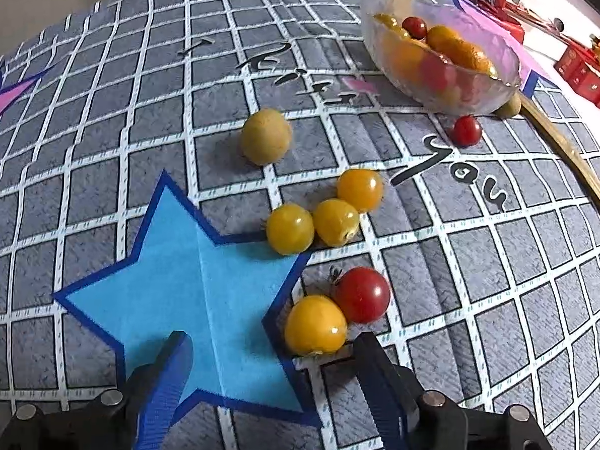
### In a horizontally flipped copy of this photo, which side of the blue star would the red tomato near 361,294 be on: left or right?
Left

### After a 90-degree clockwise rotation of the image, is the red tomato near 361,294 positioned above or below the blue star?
Below

